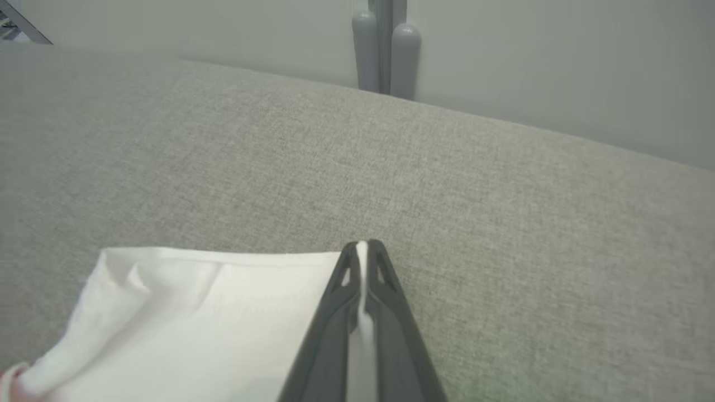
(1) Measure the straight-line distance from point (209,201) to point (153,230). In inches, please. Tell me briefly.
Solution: The 3D distance between point (209,201) and point (153,230) comes to 1.3in.
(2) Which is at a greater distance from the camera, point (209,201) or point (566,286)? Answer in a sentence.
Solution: As for point (209,201) and point (566,286), the farther away is point (209,201).
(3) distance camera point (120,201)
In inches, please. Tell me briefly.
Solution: Point (120,201) lies at roughly 6.4in from the camera.
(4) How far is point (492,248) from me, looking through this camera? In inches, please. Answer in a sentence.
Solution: The distance from the camera to point (492,248) comes out to 5.3in.
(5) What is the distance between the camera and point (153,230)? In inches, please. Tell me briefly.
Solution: The range from the camera to point (153,230) is 5.9in.
